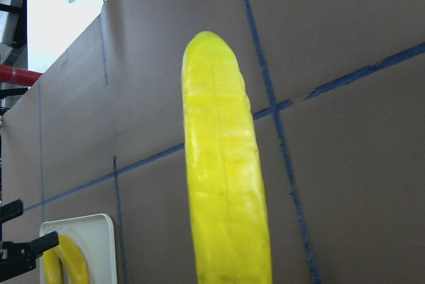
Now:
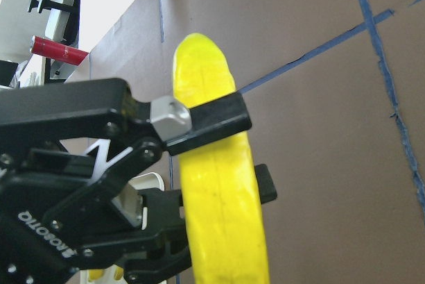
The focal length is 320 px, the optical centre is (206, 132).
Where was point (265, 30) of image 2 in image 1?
hidden
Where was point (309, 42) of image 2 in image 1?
hidden
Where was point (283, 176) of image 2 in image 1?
hidden
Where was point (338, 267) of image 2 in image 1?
out of view
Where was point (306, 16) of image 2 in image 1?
hidden
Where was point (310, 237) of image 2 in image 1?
hidden
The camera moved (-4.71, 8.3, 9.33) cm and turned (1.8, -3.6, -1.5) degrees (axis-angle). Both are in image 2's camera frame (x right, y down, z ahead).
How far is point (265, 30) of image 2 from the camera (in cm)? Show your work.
In image 1: hidden, so can't triangulate
Estimated depth ~ 48.0 cm
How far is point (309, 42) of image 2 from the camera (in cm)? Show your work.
In image 1: hidden, so can't triangulate
Estimated depth ~ 41.9 cm
